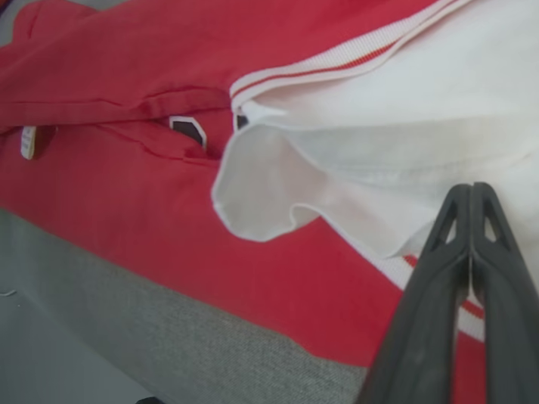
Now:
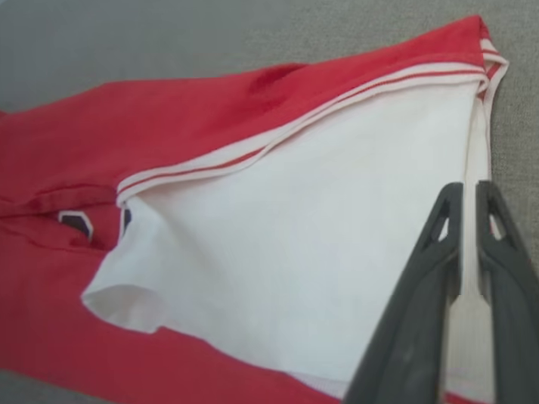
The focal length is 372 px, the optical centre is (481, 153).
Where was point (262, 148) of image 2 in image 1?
[393, 44]
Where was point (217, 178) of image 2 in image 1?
[344, 84]
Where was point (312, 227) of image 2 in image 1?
[468, 149]
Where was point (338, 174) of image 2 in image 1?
[496, 82]
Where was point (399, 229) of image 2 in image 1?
out of view
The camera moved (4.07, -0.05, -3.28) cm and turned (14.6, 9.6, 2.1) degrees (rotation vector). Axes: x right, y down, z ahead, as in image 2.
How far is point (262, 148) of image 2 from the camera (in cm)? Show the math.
In image 1: (393, 44)
Lens distortion: small
With the camera's turn undone = (393, 44) rotated by (-14.6, -9.6, -2.1) degrees = (326, 143)
Shift in x = 326 - 262 = 64 px
Pixels from centre = 326 - 481 = -155 px
Depth = (focal length * move right - pixels from centre * move ahead) / shift = (372 * 4.07 - (-155) * (-3.28)) / 64 = (1514.04 - 508.4) / 64 = 1005.64 / 64 = 15.7 cm
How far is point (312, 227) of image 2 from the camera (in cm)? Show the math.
In image 1: (468, 149)
Lens distortion: small
With the camera's turn undone = (468, 149) rotated by (-14.6, -9.6, -2.1) degrees = (405, 248)
Shift in x = 405 - 312 = 93 px
Pixels from centre = 405 - 481 = -76 px
Depth = (focal length * move right - pixels from centre * move ahead) / shift = (372 * 4.07 - (-76) * (-3.28)) / 93 = (1514.04 - 249.28) / 93 = 1264.76 / 93 = 13.6 cm
